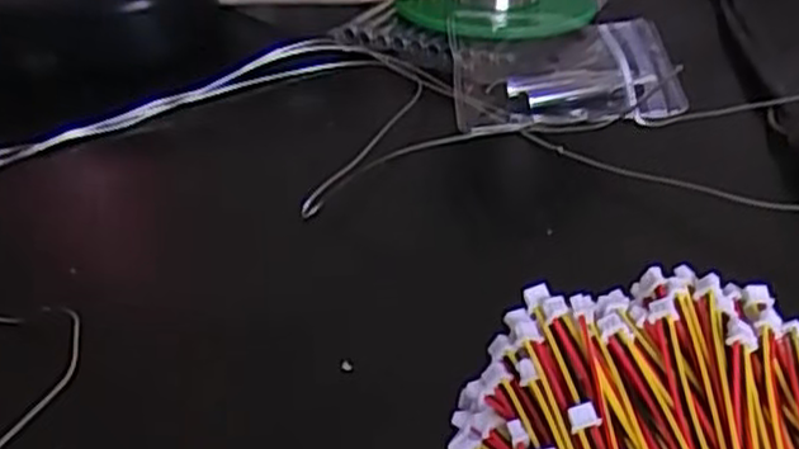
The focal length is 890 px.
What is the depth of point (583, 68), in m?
0.27
